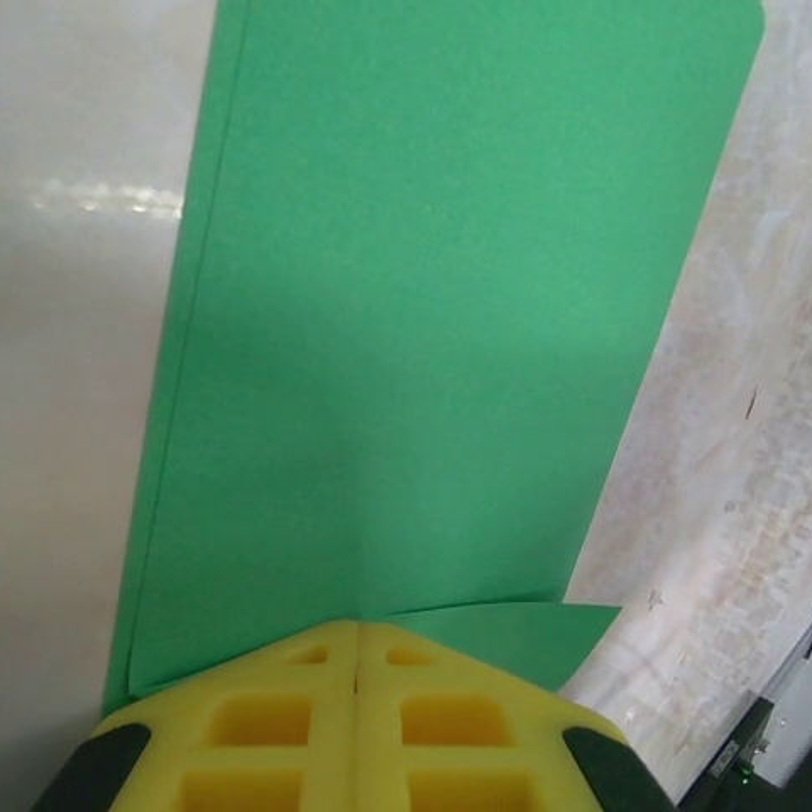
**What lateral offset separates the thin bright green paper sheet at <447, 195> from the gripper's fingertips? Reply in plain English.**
1.0 cm to the right to line up with the thin bright green paper sheet at <447, 195>.

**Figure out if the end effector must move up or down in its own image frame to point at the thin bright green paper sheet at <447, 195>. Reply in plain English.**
Move the hand up.

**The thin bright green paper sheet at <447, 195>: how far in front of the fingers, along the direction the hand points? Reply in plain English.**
The thin bright green paper sheet at <447, 195>: 1.1 cm.

